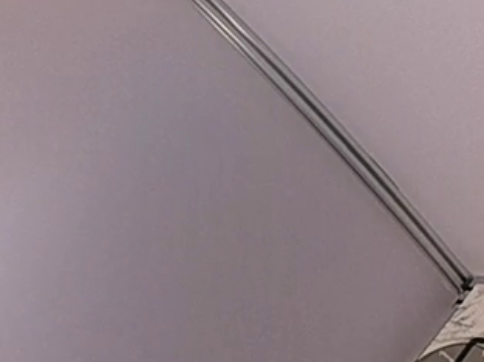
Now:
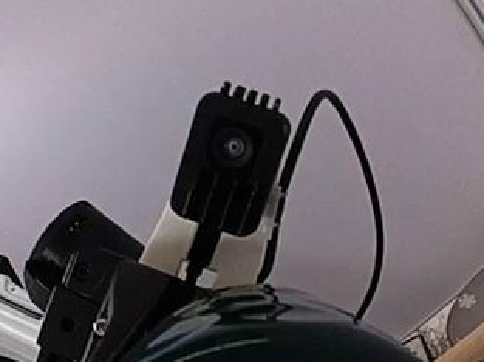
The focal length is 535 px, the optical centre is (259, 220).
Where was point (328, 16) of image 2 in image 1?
[200, 172]
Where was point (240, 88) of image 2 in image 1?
moved
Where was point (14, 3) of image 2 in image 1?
out of view
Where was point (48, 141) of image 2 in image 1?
out of view
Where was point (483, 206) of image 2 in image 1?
[380, 327]
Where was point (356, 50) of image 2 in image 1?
[230, 201]
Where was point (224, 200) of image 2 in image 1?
moved
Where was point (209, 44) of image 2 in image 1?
[90, 215]
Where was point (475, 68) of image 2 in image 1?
[350, 197]
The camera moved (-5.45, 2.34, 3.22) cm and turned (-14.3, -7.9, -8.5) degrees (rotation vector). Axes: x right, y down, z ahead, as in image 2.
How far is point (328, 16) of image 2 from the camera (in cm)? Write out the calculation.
Same point in image 1: (200, 172)
Lens distortion: too large to triangulate
Estimated depth ≈ 72.8 cm
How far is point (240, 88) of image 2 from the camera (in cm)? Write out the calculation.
Same point in image 1: it moved, so can't triangulate
Estimated depth ≈ 19.7 cm
